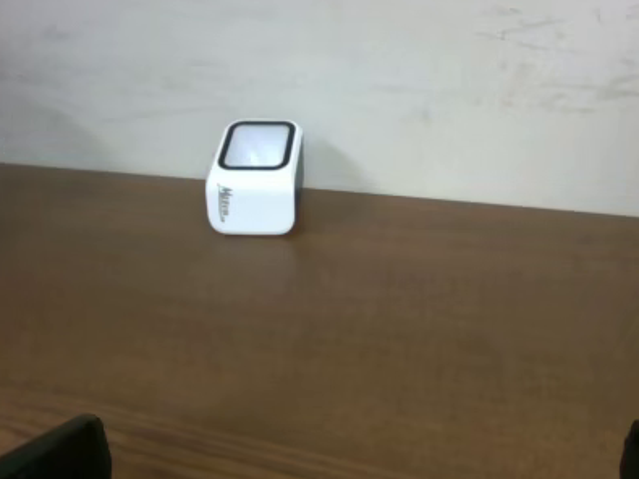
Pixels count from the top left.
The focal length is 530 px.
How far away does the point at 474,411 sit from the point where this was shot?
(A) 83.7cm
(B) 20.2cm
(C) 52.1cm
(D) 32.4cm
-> (D)
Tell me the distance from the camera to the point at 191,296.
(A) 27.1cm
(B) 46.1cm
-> (B)
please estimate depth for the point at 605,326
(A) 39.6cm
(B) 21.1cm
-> (A)
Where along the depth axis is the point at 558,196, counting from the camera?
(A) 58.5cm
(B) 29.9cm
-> (A)
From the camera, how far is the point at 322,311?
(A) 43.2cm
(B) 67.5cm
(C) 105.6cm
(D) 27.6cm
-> (A)
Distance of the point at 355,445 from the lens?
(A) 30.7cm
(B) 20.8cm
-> (A)
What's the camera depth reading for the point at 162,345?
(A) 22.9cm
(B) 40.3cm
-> (B)
